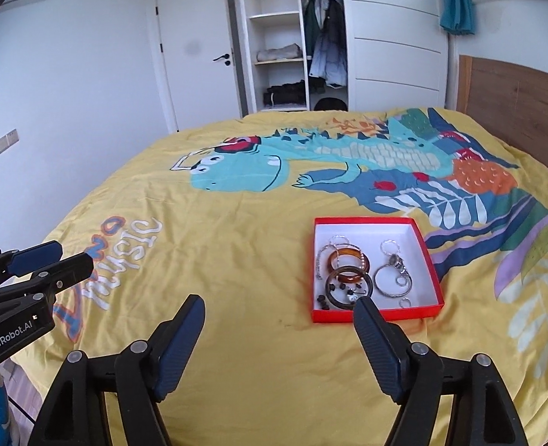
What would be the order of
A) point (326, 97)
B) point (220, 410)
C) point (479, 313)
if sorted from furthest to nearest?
1. point (326, 97)
2. point (479, 313)
3. point (220, 410)

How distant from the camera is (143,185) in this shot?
0.762 m

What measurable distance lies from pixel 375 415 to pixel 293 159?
713 millimetres

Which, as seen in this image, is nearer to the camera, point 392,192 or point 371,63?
point 392,192

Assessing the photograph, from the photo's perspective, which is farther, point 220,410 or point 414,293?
point 414,293

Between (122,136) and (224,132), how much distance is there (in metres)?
1.278

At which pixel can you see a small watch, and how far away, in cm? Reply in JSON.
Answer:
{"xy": [394, 260], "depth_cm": 38.4}

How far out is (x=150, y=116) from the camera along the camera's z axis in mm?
2056

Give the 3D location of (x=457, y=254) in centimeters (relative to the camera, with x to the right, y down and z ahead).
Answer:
(34.0, 5.5, 35.1)

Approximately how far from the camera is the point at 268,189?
2.087ft

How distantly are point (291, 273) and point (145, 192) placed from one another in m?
0.572

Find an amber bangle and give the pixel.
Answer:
(348,260)

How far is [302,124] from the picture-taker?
106.4 centimetres

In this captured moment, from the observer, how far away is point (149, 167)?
91.1 cm

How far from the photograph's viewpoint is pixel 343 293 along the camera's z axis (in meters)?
0.362

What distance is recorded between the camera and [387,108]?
1.404 m

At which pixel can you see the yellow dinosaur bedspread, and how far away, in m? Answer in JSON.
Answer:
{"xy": [234, 219], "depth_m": 0.547}

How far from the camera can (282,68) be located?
5.661 feet

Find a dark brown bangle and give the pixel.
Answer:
(348,284)

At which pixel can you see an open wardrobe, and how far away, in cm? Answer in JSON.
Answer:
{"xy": [293, 46], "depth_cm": 147.3}

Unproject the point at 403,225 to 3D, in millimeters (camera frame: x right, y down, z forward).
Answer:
(260, 3, 440)

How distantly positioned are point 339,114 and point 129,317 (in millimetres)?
1296

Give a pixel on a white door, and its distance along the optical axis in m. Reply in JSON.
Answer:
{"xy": [191, 62], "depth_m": 1.824}
